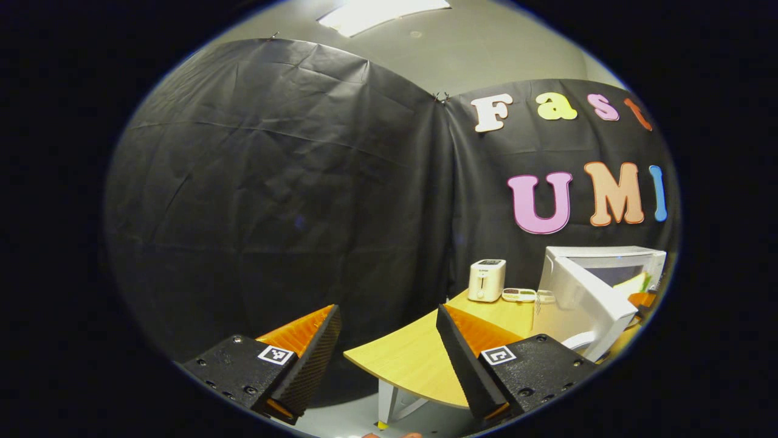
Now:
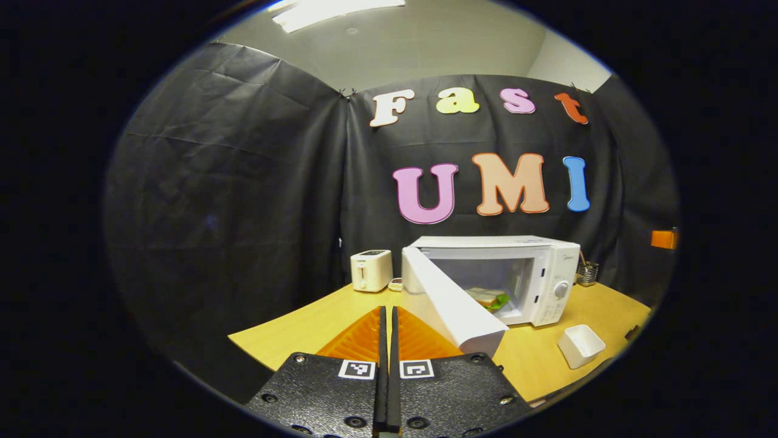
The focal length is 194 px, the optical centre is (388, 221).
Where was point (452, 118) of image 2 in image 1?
[555, 124]
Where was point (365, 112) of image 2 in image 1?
[466, 116]
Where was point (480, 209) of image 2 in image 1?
[593, 219]
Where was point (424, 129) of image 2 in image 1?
[532, 136]
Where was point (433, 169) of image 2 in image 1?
[548, 177]
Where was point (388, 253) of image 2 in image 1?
[504, 263]
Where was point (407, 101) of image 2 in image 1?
[507, 106]
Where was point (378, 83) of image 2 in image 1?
[469, 86]
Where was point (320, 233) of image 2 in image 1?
[436, 241]
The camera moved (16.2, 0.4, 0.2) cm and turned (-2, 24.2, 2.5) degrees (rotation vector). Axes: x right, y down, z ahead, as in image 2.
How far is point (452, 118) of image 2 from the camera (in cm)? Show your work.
Same point in image 1: (555, 124)
Lens distortion: too large to triangulate
Depth ≈ 80.3 cm
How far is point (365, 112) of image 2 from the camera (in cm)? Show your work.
Same point in image 1: (466, 116)
Lens distortion: too large to triangulate
Depth ≈ 103.2 cm
